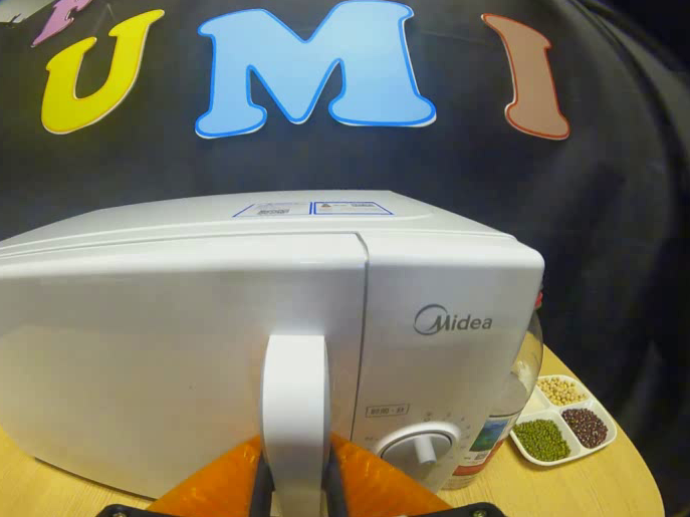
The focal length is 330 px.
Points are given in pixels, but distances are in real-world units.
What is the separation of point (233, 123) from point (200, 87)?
0.100 metres

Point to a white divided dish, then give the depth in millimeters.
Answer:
(565, 420), 267 millimeters

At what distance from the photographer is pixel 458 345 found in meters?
0.113

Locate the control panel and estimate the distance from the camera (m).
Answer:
[443, 353], 0.114 m

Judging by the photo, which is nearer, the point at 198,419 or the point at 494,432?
the point at 198,419

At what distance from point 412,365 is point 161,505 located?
103 millimetres

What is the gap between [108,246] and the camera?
0.346 feet

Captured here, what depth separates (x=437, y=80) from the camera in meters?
0.405

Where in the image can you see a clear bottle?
(503,415)

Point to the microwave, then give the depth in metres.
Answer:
(252, 334), 0.103 metres

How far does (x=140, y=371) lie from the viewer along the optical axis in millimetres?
105

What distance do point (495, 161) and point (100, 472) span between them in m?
0.612

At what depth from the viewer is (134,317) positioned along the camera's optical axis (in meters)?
0.097

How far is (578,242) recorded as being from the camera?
474mm

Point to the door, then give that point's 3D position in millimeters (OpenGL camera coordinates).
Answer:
(132, 364), at (-84, -46, -104)

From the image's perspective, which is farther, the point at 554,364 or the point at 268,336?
the point at 554,364

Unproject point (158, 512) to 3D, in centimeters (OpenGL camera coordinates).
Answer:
(-4.9, -7.7, -5.1)

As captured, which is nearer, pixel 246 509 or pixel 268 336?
pixel 246 509

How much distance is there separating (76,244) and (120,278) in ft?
0.171

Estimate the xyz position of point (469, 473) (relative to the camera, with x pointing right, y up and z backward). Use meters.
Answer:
(0.108, -0.187, -0.194)

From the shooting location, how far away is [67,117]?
1.320ft

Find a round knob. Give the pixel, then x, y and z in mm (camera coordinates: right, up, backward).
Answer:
[422, 450], at (38, -96, -121)

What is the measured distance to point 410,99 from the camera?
1.364ft
